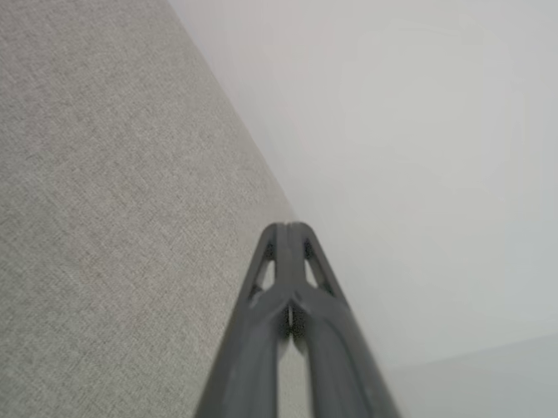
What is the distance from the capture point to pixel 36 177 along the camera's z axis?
0.591 feet

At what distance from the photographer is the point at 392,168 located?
2.116ft

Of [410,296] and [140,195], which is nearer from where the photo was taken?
[140,195]

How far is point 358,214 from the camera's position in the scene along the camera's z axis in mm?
709

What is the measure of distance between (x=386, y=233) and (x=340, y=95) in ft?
0.878

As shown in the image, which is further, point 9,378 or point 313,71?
point 313,71

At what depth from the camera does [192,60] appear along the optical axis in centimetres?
34.6

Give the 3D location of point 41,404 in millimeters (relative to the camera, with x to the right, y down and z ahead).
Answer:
(-90, 74, 159)

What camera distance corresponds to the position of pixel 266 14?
1.774ft

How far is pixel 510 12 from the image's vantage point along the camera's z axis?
0.481 m

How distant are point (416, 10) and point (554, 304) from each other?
59.1 centimetres

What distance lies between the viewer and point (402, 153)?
626mm

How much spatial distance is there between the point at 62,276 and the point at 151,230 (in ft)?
0.188

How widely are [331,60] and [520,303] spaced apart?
57.2 cm

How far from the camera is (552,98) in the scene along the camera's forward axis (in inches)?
20.93

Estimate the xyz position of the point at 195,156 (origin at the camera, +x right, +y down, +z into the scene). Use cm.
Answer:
(-5.9, -3.8, 29.0)

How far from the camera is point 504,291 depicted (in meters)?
0.743

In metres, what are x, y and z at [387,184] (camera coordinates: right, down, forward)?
(0.176, -0.040, 0.663)

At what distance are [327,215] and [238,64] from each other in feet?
0.983

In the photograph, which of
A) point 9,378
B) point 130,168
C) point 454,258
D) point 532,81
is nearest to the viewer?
point 9,378

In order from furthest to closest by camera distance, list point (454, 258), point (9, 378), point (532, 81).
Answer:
point (454, 258), point (532, 81), point (9, 378)

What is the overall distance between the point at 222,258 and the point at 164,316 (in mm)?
65

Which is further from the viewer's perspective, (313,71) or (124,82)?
(313,71)
